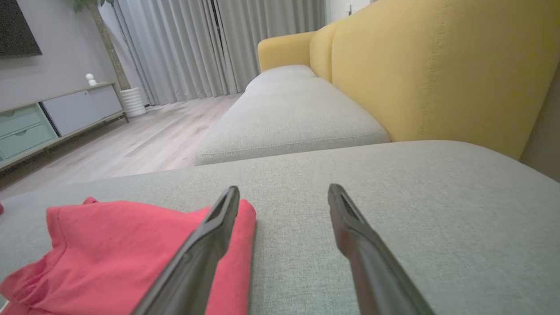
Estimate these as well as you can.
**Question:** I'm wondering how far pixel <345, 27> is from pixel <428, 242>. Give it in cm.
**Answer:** 119.4

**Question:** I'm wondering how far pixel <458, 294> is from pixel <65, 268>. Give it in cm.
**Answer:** 32.2

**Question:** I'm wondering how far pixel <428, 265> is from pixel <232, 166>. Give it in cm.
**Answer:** 32.1

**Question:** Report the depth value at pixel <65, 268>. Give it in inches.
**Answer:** 6.9

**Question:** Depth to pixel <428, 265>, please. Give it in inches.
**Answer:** 6.9

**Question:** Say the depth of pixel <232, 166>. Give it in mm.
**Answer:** 404

